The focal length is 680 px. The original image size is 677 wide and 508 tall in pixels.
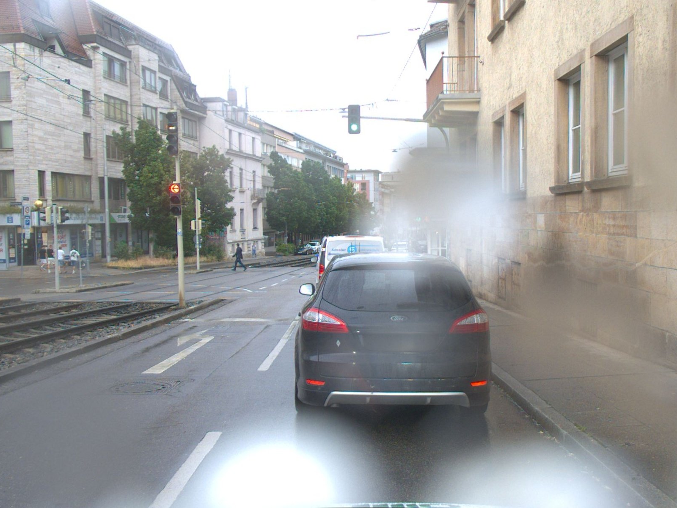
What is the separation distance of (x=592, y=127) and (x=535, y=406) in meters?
5.68

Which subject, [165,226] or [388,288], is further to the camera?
[165,226]

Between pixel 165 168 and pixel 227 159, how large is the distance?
43.6 ft

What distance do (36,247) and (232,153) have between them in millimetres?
27942

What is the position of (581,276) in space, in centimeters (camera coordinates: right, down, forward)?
(385, 33, 1065)

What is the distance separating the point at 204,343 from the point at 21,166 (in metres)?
41.4

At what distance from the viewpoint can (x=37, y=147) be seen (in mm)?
47799

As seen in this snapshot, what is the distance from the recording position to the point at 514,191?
15100 mm

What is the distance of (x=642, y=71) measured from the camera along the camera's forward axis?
8290 mm

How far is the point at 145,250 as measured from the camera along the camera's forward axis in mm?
63460

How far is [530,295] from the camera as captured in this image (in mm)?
13760

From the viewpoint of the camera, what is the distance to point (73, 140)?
52079mm

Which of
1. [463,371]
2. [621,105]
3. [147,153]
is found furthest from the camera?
[147,153]

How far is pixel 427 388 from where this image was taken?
543 cm

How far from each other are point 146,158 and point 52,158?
22.4ft

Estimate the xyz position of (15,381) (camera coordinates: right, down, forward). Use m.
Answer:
(-3.75, 1.41, 8.12)

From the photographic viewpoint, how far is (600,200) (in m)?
9.80

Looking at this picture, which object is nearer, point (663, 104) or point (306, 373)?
point (306, 373)

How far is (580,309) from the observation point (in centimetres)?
1073

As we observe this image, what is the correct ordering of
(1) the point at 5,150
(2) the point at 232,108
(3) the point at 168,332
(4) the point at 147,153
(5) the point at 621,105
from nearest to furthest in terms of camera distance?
(5) the point at 621,105, (3) the point at 168,332, (1) the point at 5,150, (4) the point at 147,153, (2) the point at 232,108

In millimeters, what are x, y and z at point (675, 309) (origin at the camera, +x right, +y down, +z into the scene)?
(3800, 595, 7551)

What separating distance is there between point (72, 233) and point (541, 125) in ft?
163
